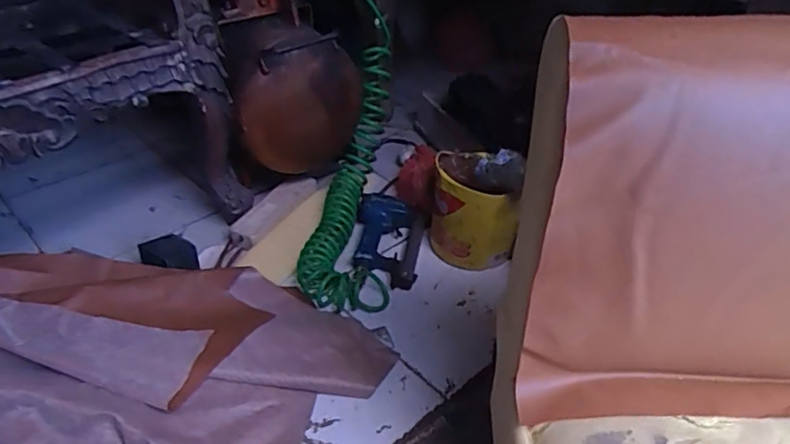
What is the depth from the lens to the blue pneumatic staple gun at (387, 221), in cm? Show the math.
Opposite edges: (408, 206), (391, 287)
True size across the line of sight ≈ 14.6 cm
Size in pixels = sqrt((408 - 391)^2 + (287 - 206)^2) = 83 px
Focal length ≈ 570 px
Depth = focal length * true size / size in pixels = 570 * 14.6 / 83 = 100.3 cm
